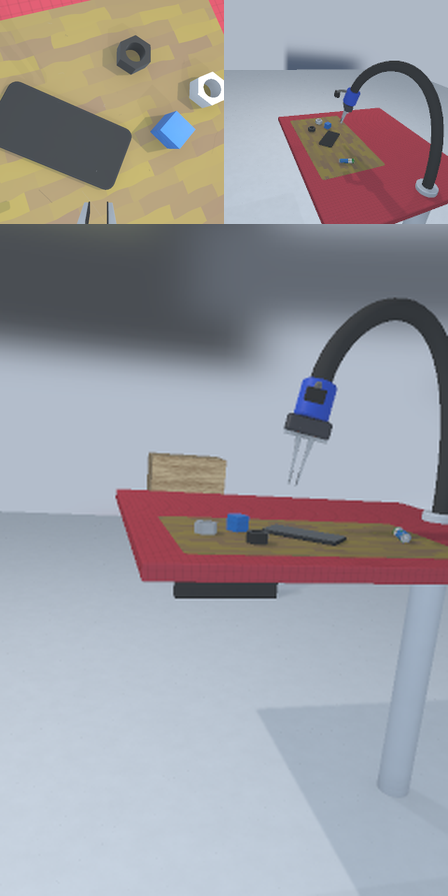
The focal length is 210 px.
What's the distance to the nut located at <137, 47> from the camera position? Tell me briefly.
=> From the lens, the nut located at <137, 47> is about 271 mm away.
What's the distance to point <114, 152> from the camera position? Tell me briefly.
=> From the lens, point <114, 152> is about 245 mm away.
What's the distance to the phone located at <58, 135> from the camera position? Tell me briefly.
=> From the lens, the phone located at <58, 135> is about 236 mm away.
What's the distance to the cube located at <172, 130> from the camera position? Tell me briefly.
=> From the lens, the cube located at <172, 130> is about 240 mm away.
